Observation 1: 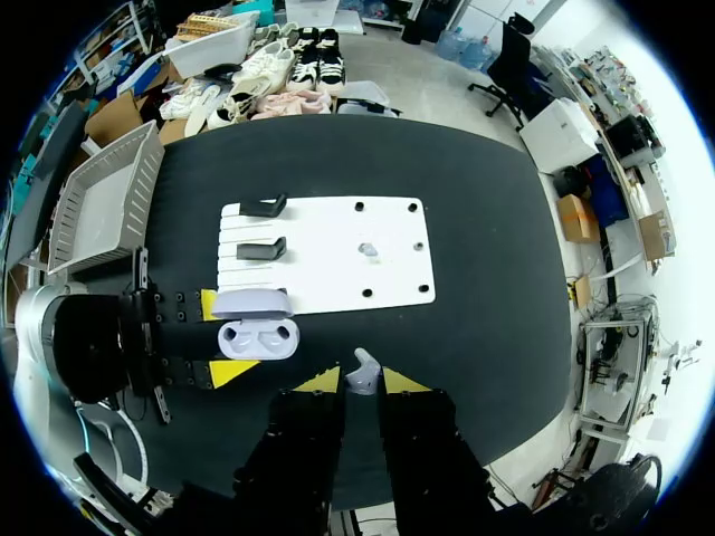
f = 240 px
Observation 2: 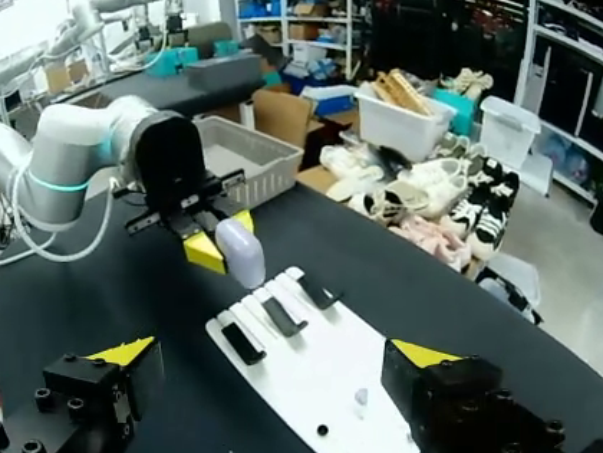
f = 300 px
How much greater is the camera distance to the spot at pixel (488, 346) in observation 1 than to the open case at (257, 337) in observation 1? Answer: By about 8.6 inches.
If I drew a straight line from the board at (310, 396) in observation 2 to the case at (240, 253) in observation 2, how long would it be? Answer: That's roughly 7.7 inches.
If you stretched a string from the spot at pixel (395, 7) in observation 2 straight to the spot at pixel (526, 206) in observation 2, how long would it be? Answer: Roughly 108.7 inches in a straight line.
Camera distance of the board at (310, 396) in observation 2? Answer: 11.8 inches, roughly.
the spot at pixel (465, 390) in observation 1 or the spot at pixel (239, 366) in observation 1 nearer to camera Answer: Pretty sure it's the spot at pixel (239, 366) in observation 1.
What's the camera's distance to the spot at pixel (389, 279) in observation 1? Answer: Close to 12.5 inches.
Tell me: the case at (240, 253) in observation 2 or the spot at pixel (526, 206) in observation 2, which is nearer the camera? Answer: The case at (240, 253) in observation 2 is closer to the camera.
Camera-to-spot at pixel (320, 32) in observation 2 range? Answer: Around 134.9 inches.
